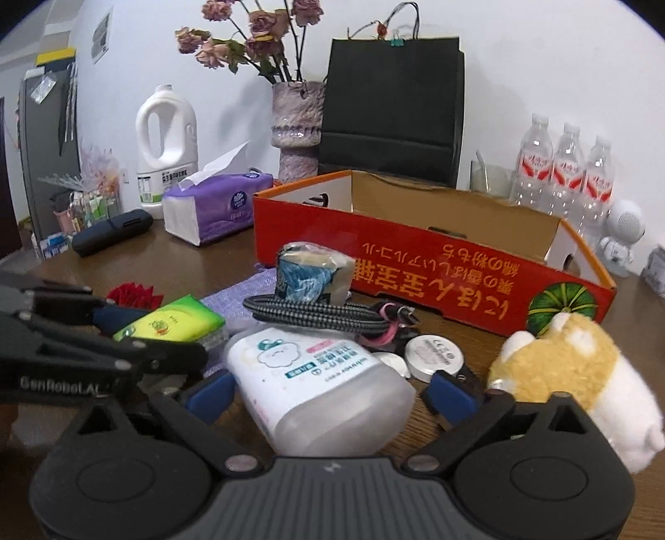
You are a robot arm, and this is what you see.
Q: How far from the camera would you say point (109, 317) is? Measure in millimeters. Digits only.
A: 162
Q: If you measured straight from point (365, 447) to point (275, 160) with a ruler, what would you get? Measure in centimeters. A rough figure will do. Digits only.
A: 80
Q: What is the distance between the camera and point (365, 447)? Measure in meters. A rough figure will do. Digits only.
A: 0.12
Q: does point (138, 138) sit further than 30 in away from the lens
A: No
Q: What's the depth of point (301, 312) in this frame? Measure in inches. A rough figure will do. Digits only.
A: 6
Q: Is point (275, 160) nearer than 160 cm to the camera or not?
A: Yes
